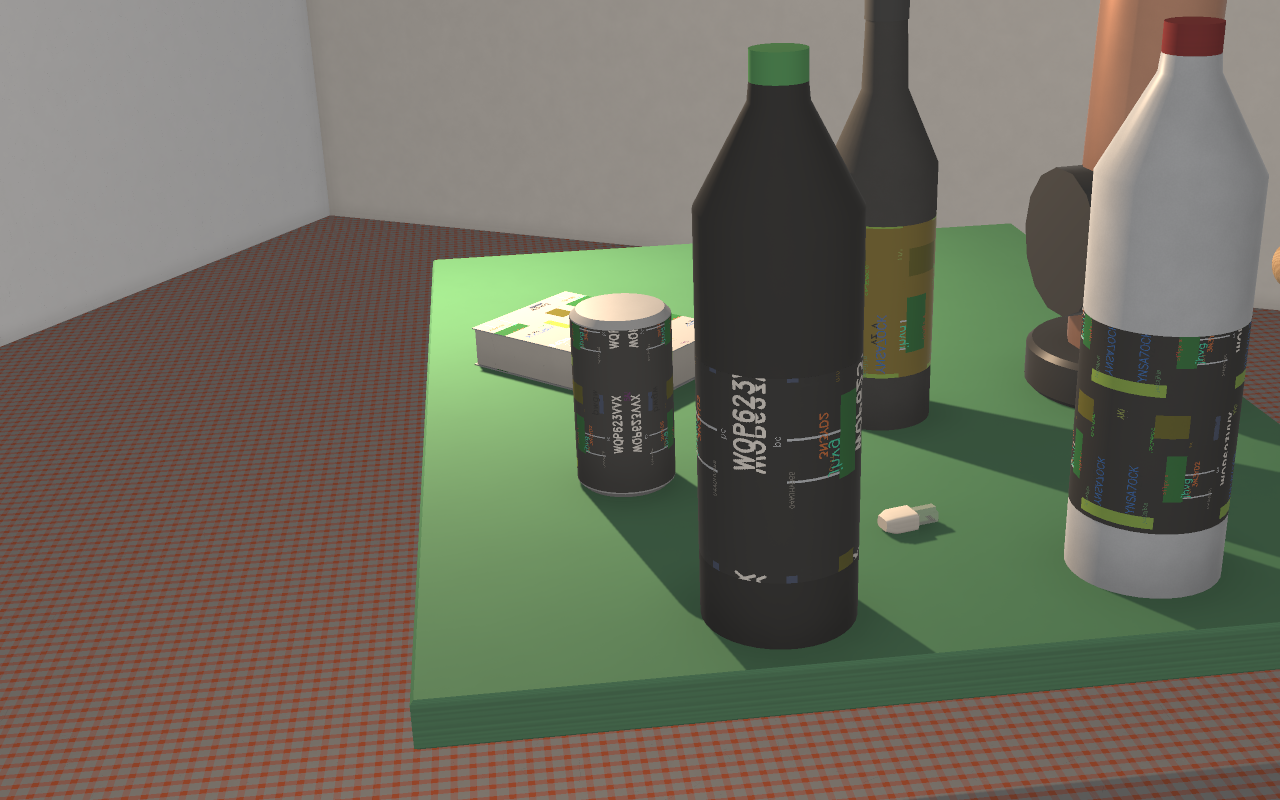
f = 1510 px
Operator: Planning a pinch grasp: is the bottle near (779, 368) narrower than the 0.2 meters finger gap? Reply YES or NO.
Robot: YES
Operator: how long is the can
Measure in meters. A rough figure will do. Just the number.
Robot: 0.13
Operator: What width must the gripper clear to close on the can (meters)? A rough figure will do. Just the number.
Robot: 0.06
